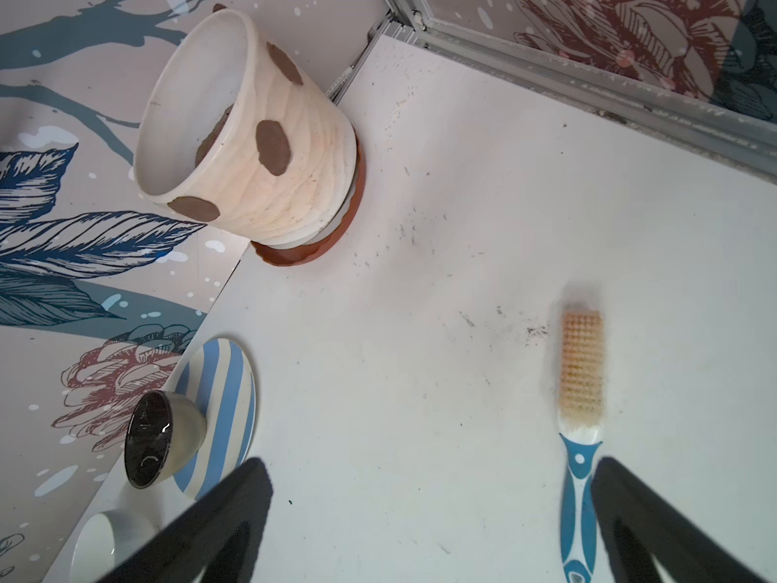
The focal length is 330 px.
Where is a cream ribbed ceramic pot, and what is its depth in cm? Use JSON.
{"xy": [267, 187], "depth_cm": 32.8}
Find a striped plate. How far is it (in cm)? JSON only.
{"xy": [215, 381], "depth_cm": 48.4}
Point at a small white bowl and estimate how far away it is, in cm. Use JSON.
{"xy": [114, 535], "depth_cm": 41.7}
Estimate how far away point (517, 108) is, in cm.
35.2
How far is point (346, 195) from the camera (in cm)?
40.9
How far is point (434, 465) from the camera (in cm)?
31.1
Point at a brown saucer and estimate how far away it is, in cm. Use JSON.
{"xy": [279, 258], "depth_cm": 45.6}
